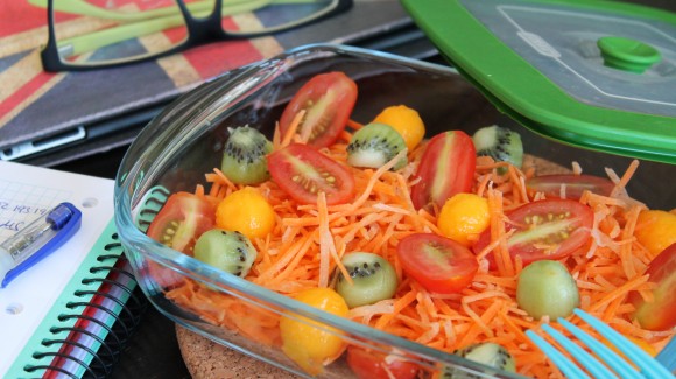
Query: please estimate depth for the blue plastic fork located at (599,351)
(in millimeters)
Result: Roughly 334 mm.
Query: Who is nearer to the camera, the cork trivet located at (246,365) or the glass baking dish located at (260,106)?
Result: The cork trivet is closer to the camera.
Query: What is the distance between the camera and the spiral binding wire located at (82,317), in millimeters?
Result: The depth is 386 mm.
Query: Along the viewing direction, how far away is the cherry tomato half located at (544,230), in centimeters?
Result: Maybe 39.3 cm.
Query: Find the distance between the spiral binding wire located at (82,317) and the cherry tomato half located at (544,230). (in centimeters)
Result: About 14.3 cm.
